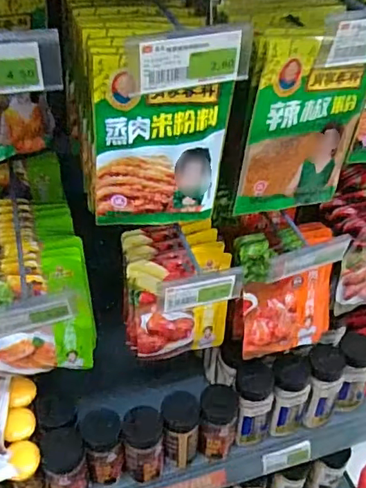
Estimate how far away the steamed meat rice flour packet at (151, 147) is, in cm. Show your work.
Opposite edges: (113, 47), (113, 225)
Actual span: about 17.9 cm
Span in the image = 225 - 47 = 178 px
Focal length: about 510 px
Depth = focal length * actual span / span in the image = 510 * 17.9 / 178 = 51.3 cm
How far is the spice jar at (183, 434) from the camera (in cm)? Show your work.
Opposite edges: (179, 390), (183, 467)
Actual span: about 11.3 cm
Span in the image = sqrt((183 - 179)^2 + (467 - 390)^2) = 77 px
Depth = focal length * actual span / span in the image = 510 * 11.3 / 77 = 74.8 cm
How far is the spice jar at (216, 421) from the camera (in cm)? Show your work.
Opposite edges: (219, 384), (218, 459)
Actual span: about 11.1 cm
Span in the image = sqrt((219 - 218)^2 + (459 - 384)^2) = 75 px
Depth = focal length * actual span / span in the image = 510 * 11.1 / 75 = 75.5 cm
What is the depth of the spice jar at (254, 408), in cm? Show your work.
Opposite edges: (254, 361), (254, 444)
Actual span: about 12.3 cm
Span in the image = 444 - 361 = 83 px
Depth = focal length * actual span / span in the image = 510 * 12.3 / 83 = 75.6 cm
